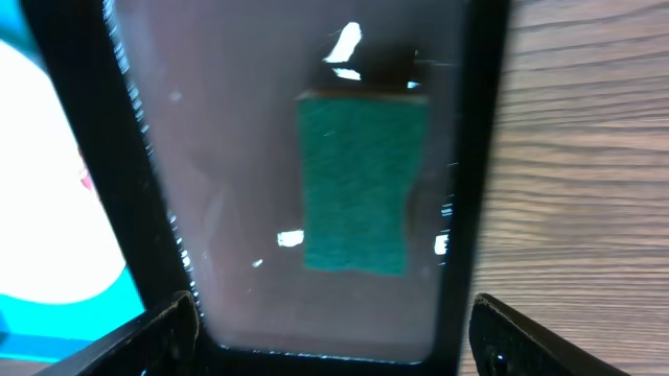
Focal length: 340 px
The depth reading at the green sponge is 7 in.
